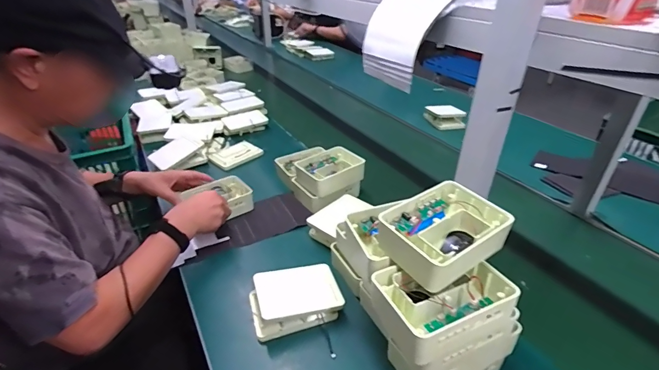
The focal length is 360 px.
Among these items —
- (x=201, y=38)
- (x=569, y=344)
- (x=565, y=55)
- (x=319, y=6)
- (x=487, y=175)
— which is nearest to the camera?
(x=565, y=55)

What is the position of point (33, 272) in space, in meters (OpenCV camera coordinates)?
(-0.397, 0.117, 0.484)

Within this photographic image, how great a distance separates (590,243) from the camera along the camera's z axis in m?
0.832

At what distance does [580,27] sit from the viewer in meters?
0.393

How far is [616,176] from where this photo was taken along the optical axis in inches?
38.15

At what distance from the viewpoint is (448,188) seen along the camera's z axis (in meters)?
0.513

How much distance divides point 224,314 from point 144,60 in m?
0.454

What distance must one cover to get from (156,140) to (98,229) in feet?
1.829

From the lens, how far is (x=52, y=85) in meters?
0.526

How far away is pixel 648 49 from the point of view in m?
0.347

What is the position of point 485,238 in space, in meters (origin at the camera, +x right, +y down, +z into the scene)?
(0.183, 0.062, 0.422)

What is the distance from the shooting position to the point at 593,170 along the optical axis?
2.579 feet

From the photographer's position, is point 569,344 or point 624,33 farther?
point 569,344

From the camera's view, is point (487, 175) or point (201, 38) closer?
point (487, 175)

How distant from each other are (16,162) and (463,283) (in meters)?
0.650

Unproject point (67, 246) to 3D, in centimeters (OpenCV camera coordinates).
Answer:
(-39.4, 9.2, 54.2)

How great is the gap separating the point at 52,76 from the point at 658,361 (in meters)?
1.135

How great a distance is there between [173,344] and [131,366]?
3.46 inches

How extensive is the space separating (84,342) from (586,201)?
1.000m

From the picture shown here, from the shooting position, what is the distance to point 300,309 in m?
0.576

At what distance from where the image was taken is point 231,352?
1.846 feet

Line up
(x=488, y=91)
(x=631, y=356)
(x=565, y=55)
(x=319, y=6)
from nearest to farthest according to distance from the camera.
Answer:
1. (x=565, y=55)
2. (x=488, y=91)
3. (x=631, y=356)
4. (x=319, y=6)

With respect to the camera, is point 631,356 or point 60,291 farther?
point 631,356
